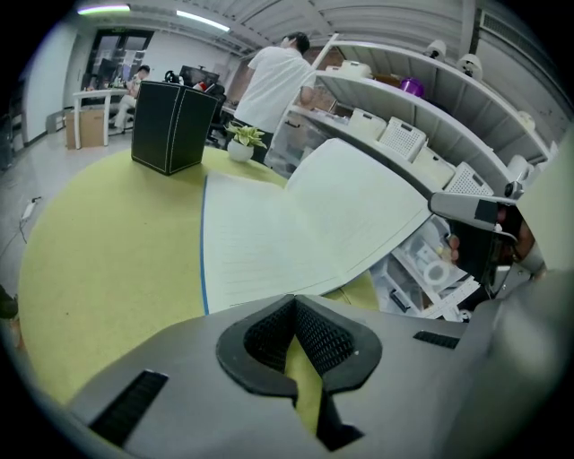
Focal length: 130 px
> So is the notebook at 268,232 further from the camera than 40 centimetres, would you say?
No
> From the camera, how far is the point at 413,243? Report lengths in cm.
Estimated at 60.9 centimetres.
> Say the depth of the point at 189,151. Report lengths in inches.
Roughly 6.4 inches from the viewpoint.
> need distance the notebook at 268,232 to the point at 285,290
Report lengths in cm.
Roughly 6.9 centimetres.
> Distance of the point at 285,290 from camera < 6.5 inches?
Yes
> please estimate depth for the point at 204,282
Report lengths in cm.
It's about 8.7 centimetres away.
